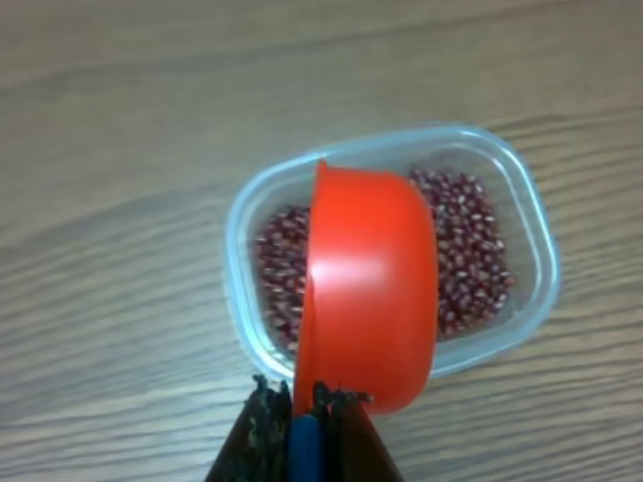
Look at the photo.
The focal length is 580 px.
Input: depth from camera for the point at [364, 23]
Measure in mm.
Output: 391mm
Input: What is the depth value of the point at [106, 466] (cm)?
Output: 33cm
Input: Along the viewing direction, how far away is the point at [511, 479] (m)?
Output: 0.33m
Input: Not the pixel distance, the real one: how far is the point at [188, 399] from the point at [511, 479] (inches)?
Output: 7in
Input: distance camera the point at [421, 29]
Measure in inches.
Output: 15in
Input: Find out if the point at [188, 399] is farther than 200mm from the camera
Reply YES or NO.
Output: YES
